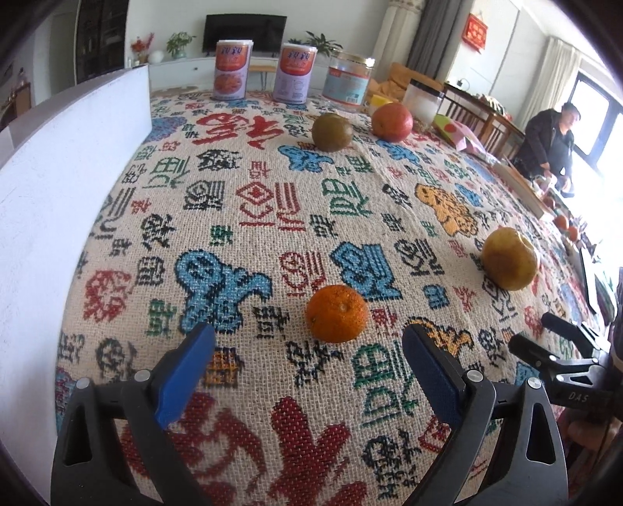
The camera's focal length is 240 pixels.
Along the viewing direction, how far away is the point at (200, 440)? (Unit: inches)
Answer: roughly 3.1 inches
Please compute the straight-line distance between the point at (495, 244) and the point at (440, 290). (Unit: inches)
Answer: roughly 3.4 inches
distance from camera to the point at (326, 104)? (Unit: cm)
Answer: roughly 40.5 centimeters
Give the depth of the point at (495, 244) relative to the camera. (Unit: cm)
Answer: roughly 17.8 centimeters
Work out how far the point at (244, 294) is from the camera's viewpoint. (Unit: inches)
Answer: roughly 5.3 inches
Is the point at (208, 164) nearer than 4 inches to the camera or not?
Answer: no
